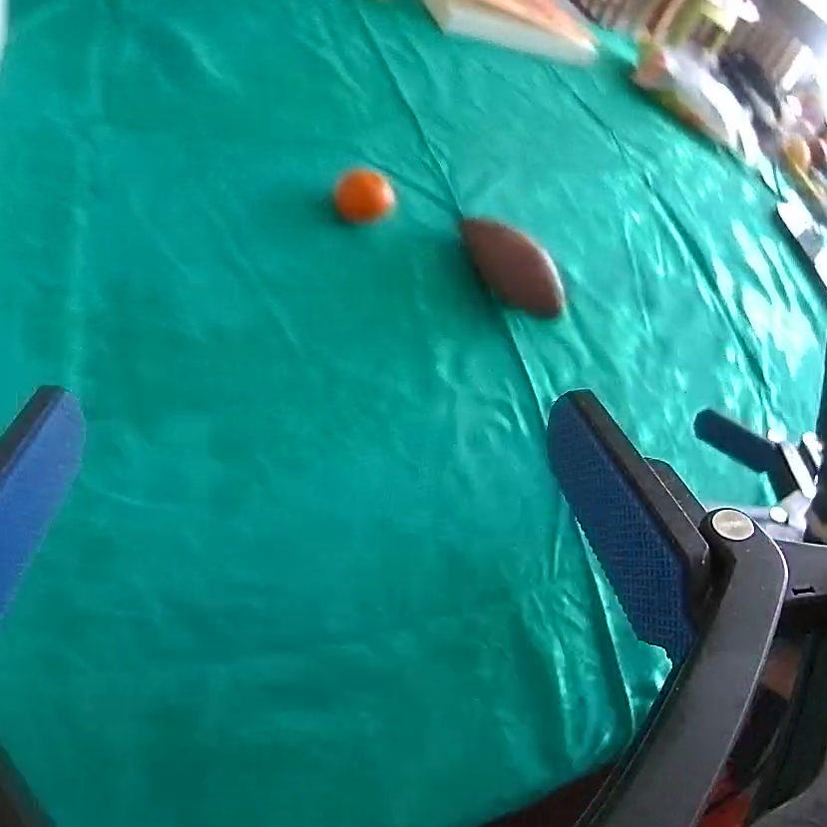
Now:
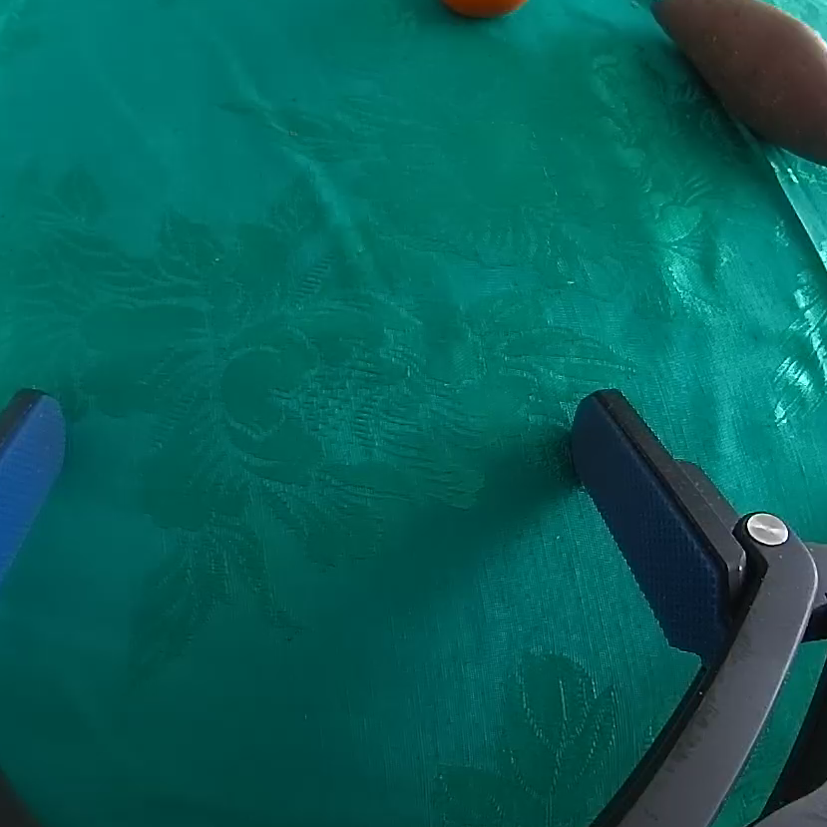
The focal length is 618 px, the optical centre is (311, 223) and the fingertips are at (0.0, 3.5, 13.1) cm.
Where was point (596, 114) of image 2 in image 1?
[412, 285]
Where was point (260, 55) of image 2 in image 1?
[243, 236]
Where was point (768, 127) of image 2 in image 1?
[506, 297]
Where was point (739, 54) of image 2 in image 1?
[498, 261]
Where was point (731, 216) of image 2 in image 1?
[476, 343]
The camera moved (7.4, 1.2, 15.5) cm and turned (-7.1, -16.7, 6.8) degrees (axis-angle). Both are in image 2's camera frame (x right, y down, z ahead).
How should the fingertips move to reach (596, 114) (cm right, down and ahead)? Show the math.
Same point in image 1: (412, 285)
Lens distortion: too large to triangulate
Estimated depth ≈ 16.3 cm
Right of the camera ≈ 8.2 cm
Down from the camera ≈ -3.2 cm
From the fingertips = (right, down, depth) − fingertips = (8.2, -3.2, 16.3) − (0.0, 3.5, 13.1) = (8.2, -6.7, 3.2) cm
Would closing now pinch that exact spot? no
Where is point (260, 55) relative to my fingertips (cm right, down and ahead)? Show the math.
Same point in image 1: (243, 236)
Lens distortion: small
Without the rotation = (243, 236) rotated by (7.1, 16.7, -6.8) degrees = (422, 156)
Disparity in x = 422 − 260 = 162 px
Pixels from centre = 422 − 311 = 111 px
Depth = (focal length × move right − pixels from centre × move ahead) ÷ disparity = (618 × 7.4 − 111 × 15.5) ÷ 162 = (4573.2 − 1720.5) ÷ 162 = 2852.7 ÷ 162 = 17.6 cm
Right of the camera = (x − centre x) × depth ÷ focal length = (260 − 311) × 17.6 ÷ 618 = -1.5 cm
Down from the camera = (y − centre y) × depth ÷ focal length = (55 − 223) × 17.6 ÷ 618 = -4.8 cm
From the fingertips = (right, down, depth) − fingertips = (-1.5, -4.8, 17.6) − (0.0, 3.5, 13.1) = (-1.5, -8.3, 4.5) cm
Would closing now pinch that exact spot? no
